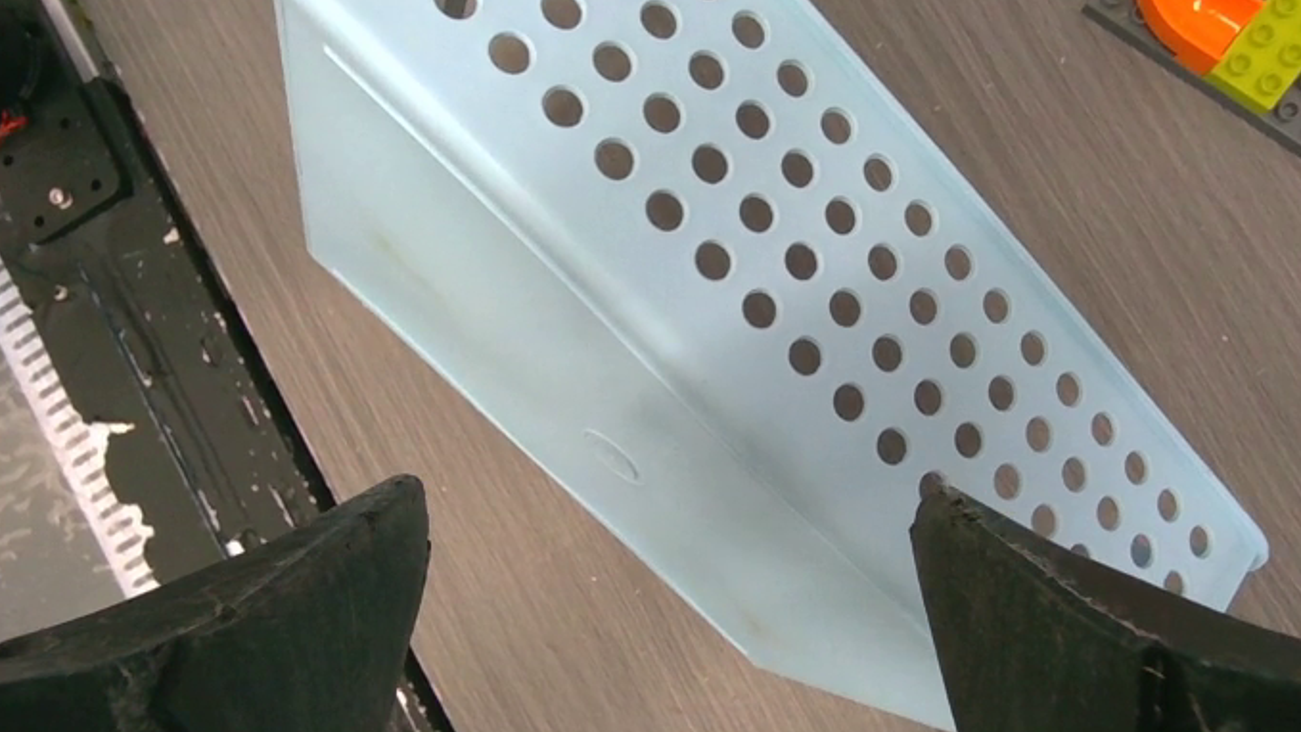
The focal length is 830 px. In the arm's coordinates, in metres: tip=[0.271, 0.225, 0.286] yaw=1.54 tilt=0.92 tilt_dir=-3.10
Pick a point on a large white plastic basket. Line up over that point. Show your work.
Large white plastic basket: pixel (637, 205)
Where the gripper would land: (730, 458)
Gap right in the picture ≈ -0.008 m
Gap up in the picture ≈ 0.058 m
Picture right, in the arm's axes = (cos(yaw), sin(yaw)) = (cos(1.54), sin(1.54)) = (0.031, 1.000)
Picture up, in the arm's axes = (-sin(yaw), cos(yaw)) = (-1.000, 0.031)
Move = gap right * picture right + gap up * picture up = -0.008 * (0.031, 1.000) + 0.058 * (-1.000, 0.031) = (-0.058, -0.006) m
Target = tip + move = (0.271, 0.225) + (-0.058, -0.006) = (0.213, 0.219) m
Length of the move = sqrt((-0.058)^2 + (-0.006)^2) = 0.058 m
Already lined up (within 0.02 m)? 0.058 >= 0.02, so no
